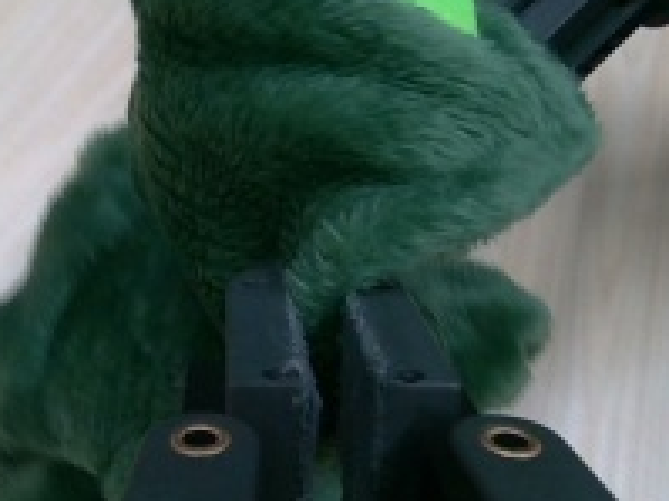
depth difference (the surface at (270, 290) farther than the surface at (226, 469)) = 3.2 cm.
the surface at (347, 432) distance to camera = 9.1 cm.
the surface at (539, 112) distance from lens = 10.1 cm.
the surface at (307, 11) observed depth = 9.5 cm.
